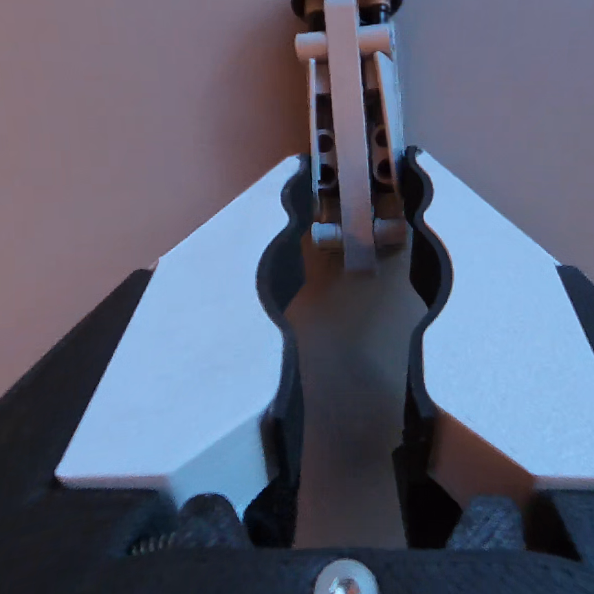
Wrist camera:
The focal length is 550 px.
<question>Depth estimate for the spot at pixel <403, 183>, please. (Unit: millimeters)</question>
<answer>~126 mm.</answer>
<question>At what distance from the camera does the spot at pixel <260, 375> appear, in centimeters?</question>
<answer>~8.0 cm.</answer>
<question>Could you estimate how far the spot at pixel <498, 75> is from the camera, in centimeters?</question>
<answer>~14.2 cm.</answer>
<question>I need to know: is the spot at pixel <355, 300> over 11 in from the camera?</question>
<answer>No.</answer>
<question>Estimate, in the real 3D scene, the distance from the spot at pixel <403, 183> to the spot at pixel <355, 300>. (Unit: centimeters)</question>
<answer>~3.8 cm.</answer>
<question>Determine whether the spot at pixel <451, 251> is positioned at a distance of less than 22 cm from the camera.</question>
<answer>Yes.</answer>
